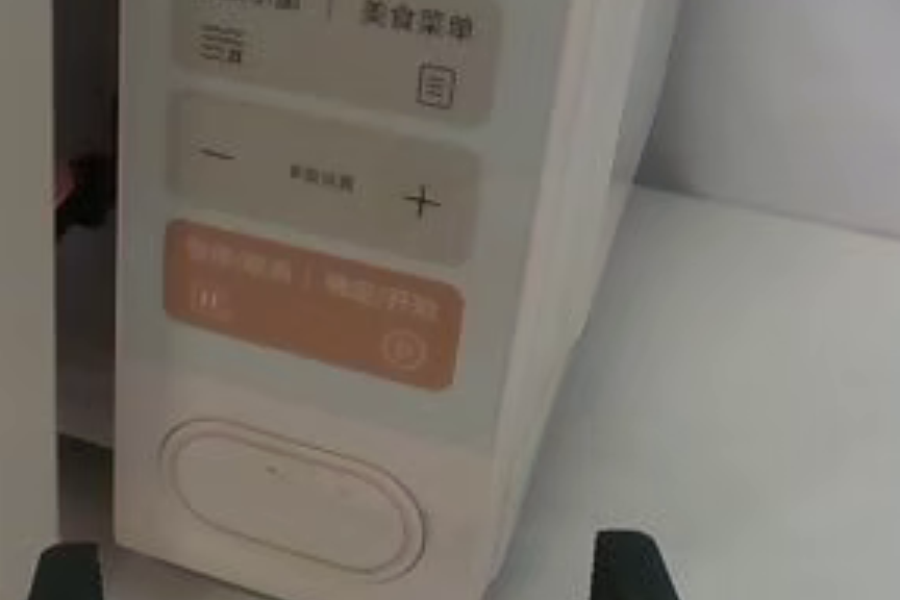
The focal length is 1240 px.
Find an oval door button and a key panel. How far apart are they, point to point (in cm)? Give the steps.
Oval door button: pixel (292, 507), depth ≈ 25.2 cm
Key panel: pixel (329, 35), depth ≈ 20.9 cm
Offset across the image ≈ 9.2 cm
Depth offset = 25.2 - 20.9 = 4.3 cm
Total distance = √(offset across the image² + depth offset²) = √(9.2² + 4.3²) = 10.2 cm
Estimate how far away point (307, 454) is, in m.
0.245
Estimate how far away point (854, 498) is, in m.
0.334
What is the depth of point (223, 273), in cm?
23.5
